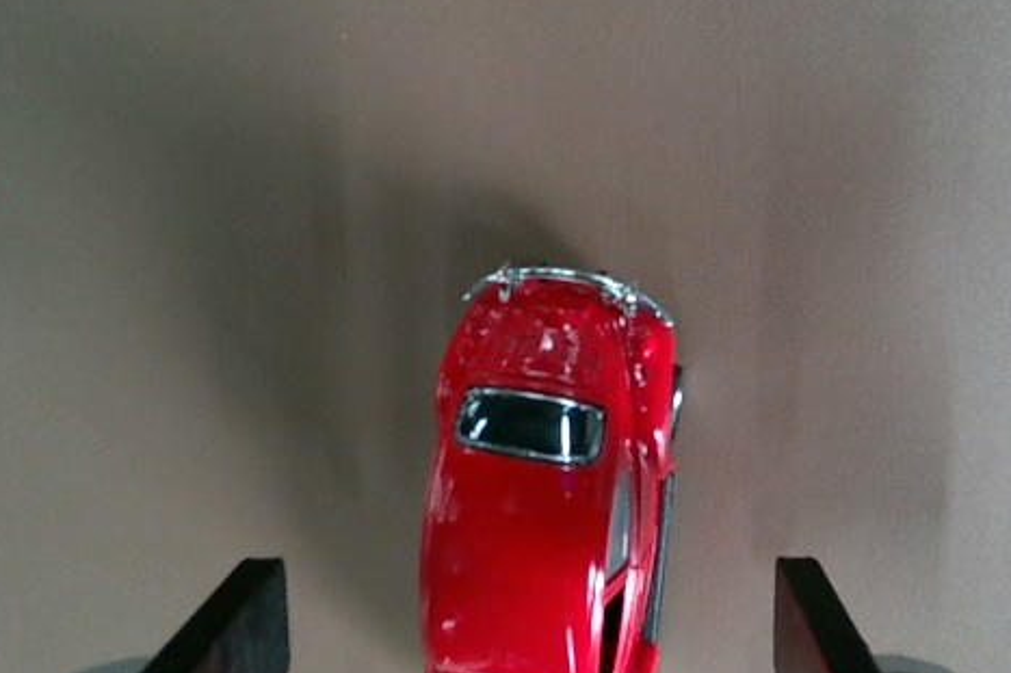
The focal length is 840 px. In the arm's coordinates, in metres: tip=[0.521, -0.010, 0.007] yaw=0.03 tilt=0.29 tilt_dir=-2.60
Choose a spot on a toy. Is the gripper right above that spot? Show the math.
Toy: at (561, 384)
Where the gripper would land: (532, 575)
Gap right in the picture ≈ 0.011 m
Gap up in the picture ≈ 0.047 m
Picture right, in the arm's axes = (cos(yaw), sin(yaw)) = (cos(0.03), sin(0.03)) = (1.000, 0.030)
Picture up, in the arm's axes = (-sin(yaw), cos(yaw)) = (-0.030, 1.000)
Move = gap right · picture right + gap up · picture up = 0.011 · (1.000, 0.030) + 0.047 · (-0.030, 1.000) = (0.010, 0.047) m
Goal = tip + move = (0.521, -0.010) + (0.010, 0.047) = (0.531, 0.037) m
Length of the move = √(0.010² + 0.047²) = 0.048 m
Lined up (within 0.02 m)? 0.048 ≥ 0.02, so no
